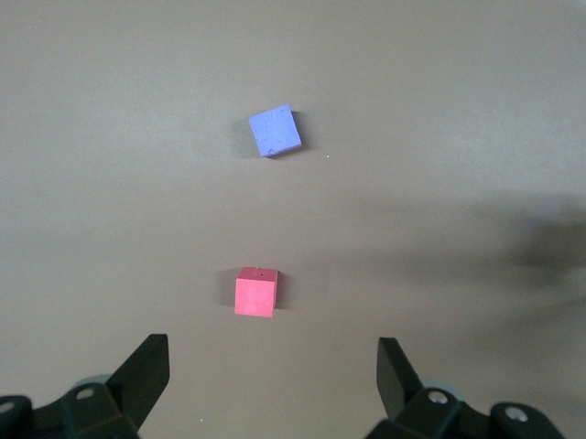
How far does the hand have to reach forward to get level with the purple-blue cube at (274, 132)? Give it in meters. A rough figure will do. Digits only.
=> 0.36
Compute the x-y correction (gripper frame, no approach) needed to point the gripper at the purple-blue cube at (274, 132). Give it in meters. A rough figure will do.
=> 0.02 to the left; 0.16 up
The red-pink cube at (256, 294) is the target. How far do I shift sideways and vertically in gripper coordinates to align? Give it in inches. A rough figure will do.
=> 2 to the left; 3 down
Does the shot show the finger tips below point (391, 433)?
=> no
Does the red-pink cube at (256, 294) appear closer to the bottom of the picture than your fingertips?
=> no
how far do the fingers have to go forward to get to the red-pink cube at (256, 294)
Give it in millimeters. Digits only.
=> 377
